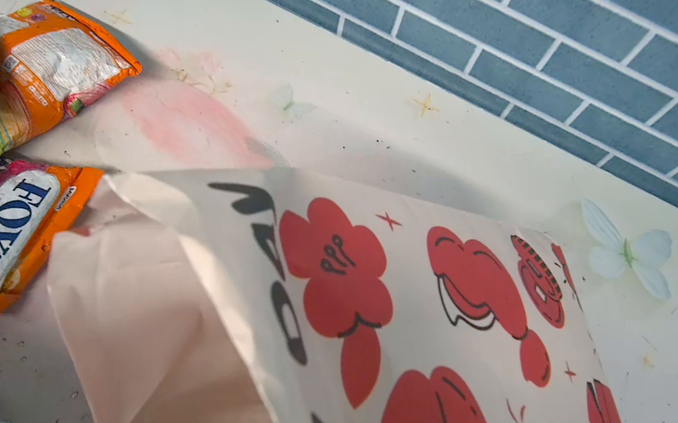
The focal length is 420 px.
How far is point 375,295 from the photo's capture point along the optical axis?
0.14 metres

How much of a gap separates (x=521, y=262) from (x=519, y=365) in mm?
68

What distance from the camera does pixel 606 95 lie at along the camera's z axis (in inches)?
17.67

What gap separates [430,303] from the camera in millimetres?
162

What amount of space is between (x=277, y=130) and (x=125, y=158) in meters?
0.14

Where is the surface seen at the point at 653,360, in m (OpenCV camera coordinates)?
(0.288, 0.129, 0.380)

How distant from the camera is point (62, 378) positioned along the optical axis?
280mm

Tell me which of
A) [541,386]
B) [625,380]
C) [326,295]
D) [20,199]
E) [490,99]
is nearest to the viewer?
[326,295]

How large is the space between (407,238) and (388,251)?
0.65 inches

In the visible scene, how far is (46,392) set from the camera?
275mm

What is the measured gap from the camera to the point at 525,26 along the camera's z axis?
434 millimetres

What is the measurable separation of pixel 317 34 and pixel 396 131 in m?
0.14

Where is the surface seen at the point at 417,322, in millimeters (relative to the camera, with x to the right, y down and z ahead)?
(29, 39, 151)

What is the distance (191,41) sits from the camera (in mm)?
453

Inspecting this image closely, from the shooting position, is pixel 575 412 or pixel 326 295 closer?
pixel 326 295

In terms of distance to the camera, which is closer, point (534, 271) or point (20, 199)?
point (534, 271)

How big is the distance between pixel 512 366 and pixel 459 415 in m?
0.05

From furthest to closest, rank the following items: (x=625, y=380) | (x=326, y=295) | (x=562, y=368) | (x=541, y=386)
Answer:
(x=625, y=380), (x=562, y=368), (x=541, y=386), (x=326, y=295)

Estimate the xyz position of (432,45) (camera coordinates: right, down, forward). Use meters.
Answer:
(0.104, -0.169, 0.491)

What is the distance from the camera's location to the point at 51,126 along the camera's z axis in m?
0.35

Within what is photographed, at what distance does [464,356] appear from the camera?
15.7 centimetres

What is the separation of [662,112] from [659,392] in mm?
255

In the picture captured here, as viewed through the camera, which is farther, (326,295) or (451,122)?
(451,122)
